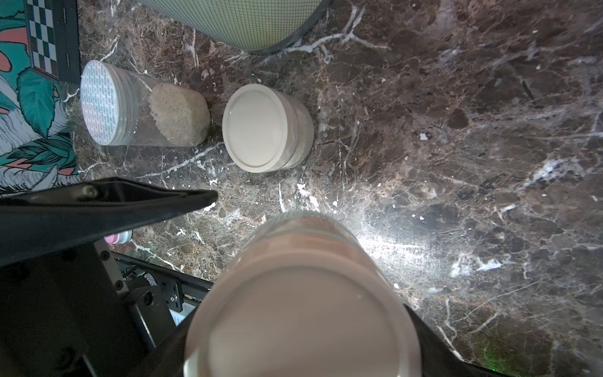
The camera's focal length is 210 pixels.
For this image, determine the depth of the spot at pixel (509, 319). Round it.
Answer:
Depth: 8 inches.
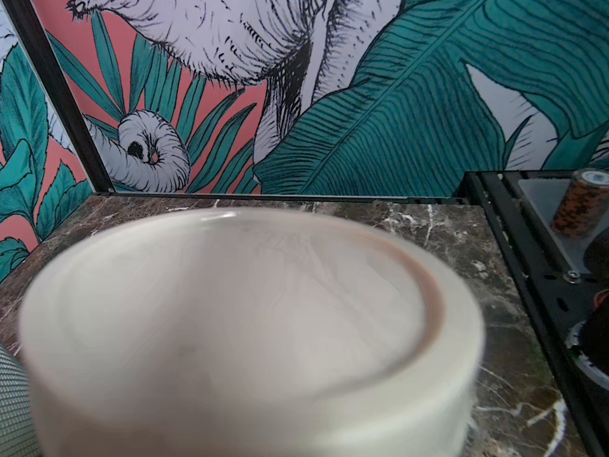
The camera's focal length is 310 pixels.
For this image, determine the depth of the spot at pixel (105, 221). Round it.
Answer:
Depth: 21 inches.
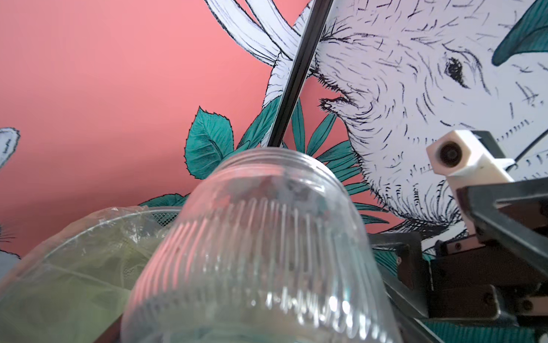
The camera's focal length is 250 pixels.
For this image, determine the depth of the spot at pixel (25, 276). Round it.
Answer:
Depth: 7 inches.
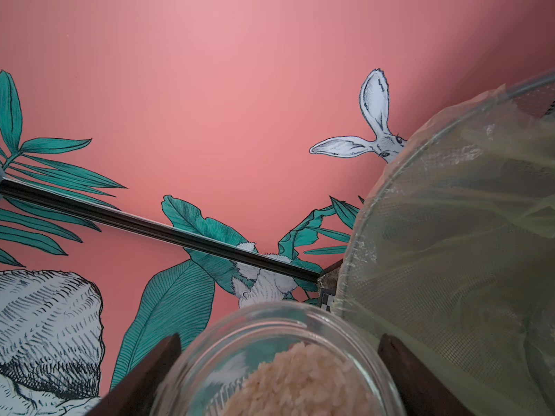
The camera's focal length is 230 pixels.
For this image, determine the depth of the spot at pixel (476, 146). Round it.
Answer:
Depth: 7 inches.
